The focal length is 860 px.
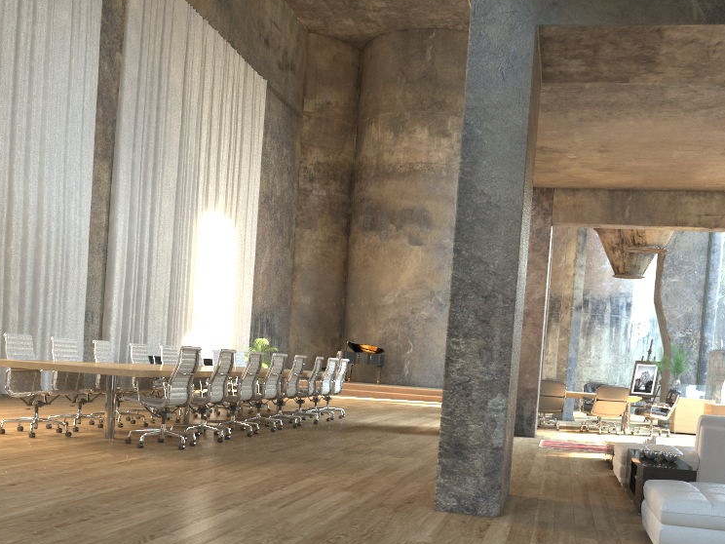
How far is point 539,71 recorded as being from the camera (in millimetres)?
6625

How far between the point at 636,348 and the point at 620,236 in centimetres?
582

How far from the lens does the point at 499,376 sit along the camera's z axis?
5696mm

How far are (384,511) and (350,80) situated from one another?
84.9ft

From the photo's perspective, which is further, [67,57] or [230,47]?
[230,47]

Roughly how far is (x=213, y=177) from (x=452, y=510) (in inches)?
675

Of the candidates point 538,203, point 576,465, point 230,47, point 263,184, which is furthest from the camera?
point 263,184

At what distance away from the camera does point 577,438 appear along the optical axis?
44.6 ft

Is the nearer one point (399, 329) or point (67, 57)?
point (67, 57)

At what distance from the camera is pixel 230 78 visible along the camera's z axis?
2272cm

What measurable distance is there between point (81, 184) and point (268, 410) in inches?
212

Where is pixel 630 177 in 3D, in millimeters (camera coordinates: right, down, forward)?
(3806, -1310, 12402)

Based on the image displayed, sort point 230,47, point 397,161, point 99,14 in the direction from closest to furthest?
point 99,14 → point 230,47 → point 397,161

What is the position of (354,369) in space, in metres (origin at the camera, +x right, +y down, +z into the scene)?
(-0.27, 3.20, 28.19)

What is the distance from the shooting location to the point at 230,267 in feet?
75.0

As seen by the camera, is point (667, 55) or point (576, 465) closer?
point (667, 55)

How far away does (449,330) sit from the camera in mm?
5812

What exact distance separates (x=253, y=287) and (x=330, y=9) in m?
8.88

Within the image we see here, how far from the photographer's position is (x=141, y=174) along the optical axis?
18.2m

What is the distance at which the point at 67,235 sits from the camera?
15.6m

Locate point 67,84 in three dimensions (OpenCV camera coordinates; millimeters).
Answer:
(-5107, -3193, 15663)

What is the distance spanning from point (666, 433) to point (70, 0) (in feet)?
44.4

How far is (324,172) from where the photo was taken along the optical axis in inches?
1153
